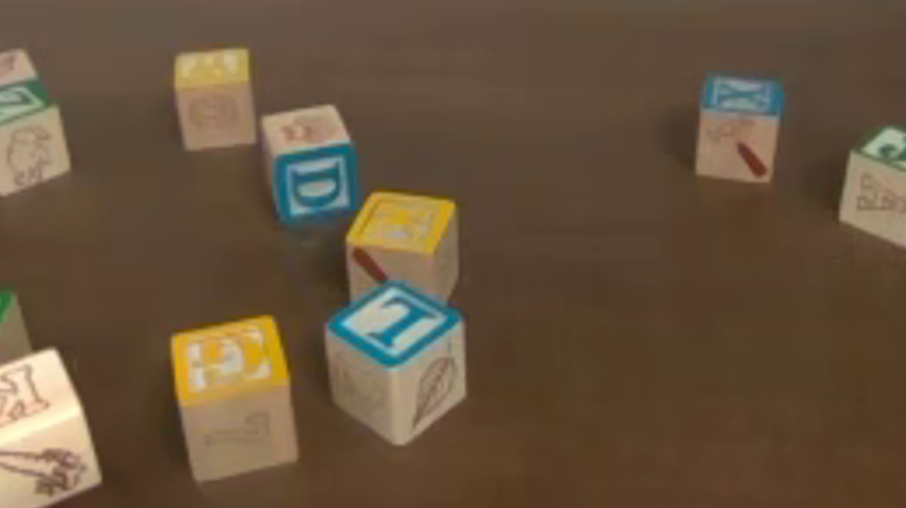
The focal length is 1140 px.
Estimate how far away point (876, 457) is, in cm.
33.1
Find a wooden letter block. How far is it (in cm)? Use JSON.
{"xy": [229, 359], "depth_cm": 32.9}
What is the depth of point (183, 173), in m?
0.47
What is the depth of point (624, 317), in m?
0.39
